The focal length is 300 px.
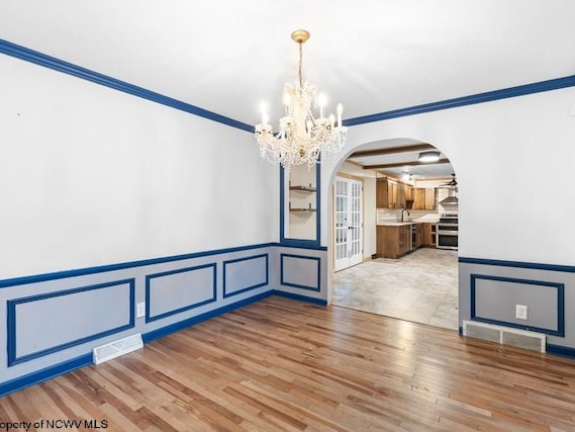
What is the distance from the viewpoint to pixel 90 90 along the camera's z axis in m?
2.75

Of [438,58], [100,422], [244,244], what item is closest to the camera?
[100,422]

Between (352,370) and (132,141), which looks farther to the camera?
(132,141)

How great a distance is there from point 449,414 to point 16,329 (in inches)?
123

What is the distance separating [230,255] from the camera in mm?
4075

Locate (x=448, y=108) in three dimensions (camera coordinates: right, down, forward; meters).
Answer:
(1.78, -1.19, 3.28)

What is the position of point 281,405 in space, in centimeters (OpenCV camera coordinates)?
(-4, 130, 209)

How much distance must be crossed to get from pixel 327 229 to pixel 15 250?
3221 mm

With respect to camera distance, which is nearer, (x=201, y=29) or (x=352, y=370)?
(x=201, y=29)

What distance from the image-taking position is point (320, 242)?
4.27m

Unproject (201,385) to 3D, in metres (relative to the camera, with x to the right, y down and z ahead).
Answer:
(-0.65, 1.30, 2.35)

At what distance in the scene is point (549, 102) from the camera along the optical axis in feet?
8.96

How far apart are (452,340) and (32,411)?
3520mm

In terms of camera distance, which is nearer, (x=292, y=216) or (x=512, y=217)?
(x=512, y=217)

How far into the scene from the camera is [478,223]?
314 cm

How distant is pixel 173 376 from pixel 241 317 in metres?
1.38

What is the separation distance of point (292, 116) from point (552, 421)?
2656 mm

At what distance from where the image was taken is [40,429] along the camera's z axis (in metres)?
1.92

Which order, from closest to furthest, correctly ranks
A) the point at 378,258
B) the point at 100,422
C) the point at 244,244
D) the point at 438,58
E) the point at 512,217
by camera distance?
the point at 100,422, the point at 438,58, the point at 512,217, the point at 244,244, the point at 378,258

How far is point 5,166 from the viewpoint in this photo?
2.31 meters

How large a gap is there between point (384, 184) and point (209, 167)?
565cm

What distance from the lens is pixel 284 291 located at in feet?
15.2

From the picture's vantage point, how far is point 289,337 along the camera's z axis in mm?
3197
